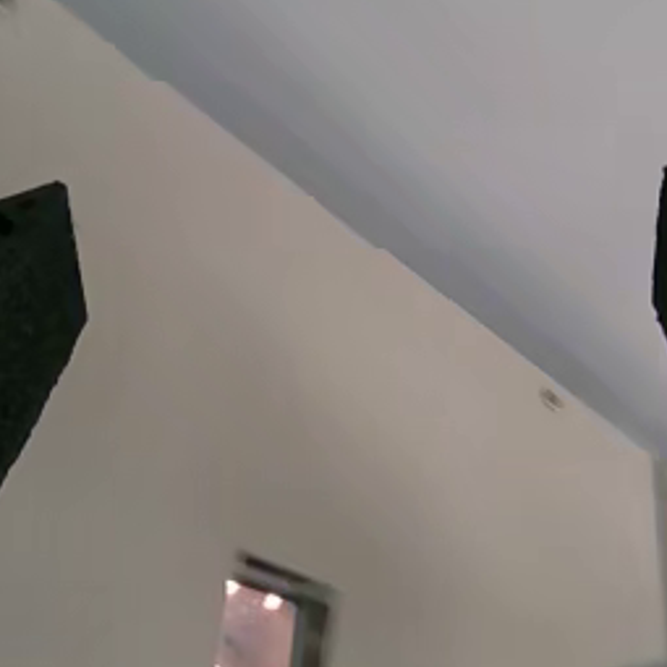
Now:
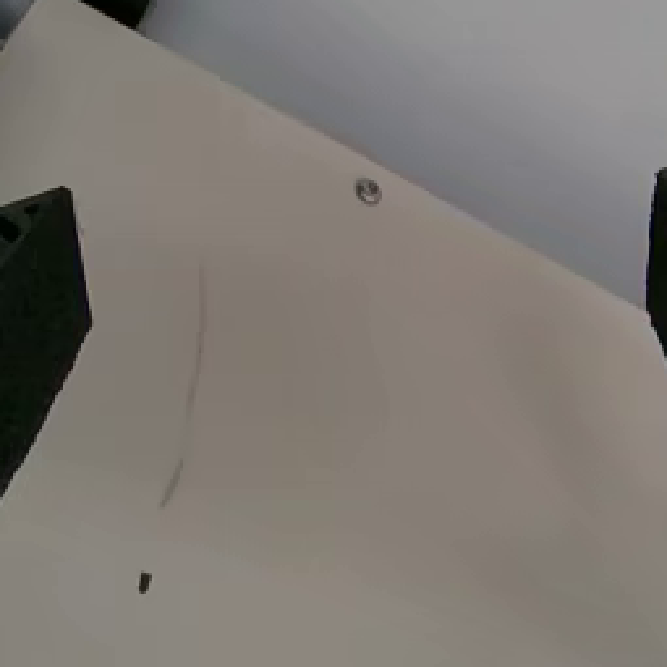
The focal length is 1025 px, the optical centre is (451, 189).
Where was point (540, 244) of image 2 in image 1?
[161, 62]
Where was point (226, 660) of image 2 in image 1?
out of view
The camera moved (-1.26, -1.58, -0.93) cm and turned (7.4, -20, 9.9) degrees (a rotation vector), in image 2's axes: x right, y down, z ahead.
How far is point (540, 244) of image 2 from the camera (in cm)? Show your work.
Match in image 1: (161, 62)
Lens distortion: small
With the camera's turn undone = (161, 62) rotated by (-7.4, 20, -9.9) degrees = (520, 217)
Disparity in y = 217 − 244 = -27 px
Pixels from centre = 217 − 189 = 28 px
Depth = (focal length × move down − pixels from centre × move ahead) / disparity = (1025 × (-1.58) − 28 × (-0.93)) / (-27) = (-1619.5 − (-26.04)) / (-27) = -1593.46 / (-27) = 59.0 cm
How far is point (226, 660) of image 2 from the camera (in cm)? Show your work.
Match in image 1: out of view, so can't triangulate
Depth by eye ≈ 33.6 cm
